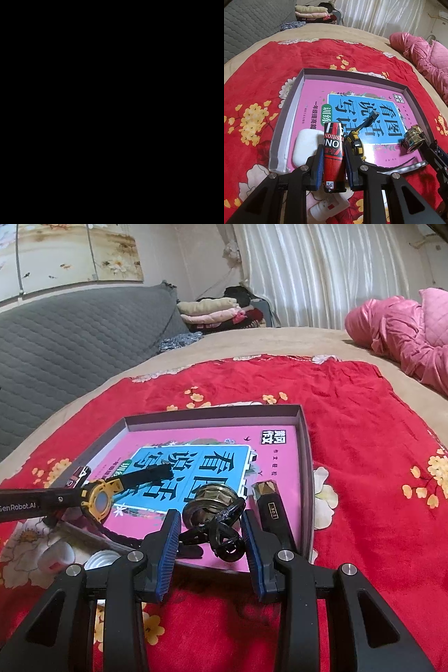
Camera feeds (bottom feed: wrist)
From the viewpoint, the black-and-gold metal reel at column 212, row 506 is farther than the spot at pixel column 227, row 524 by approximately 3.4 cm.
The real-world distance between the spot at pixel column 55, row 369 and the black-and-gold metal reel at column 212, row 506 is approximately 92.4 cm.
The estimated depth of the spot at pixel column 183, row 349 from the camera is 108.3 cm.
When the spot at pixel column 55, row 369 and the spot at pixel column 121, row 306 are compared by camera distance, the farther is the spot at pixel column 121, row 306.
The range from the camera to the spot at pixel column 272, row 326 is 228.0 cm.
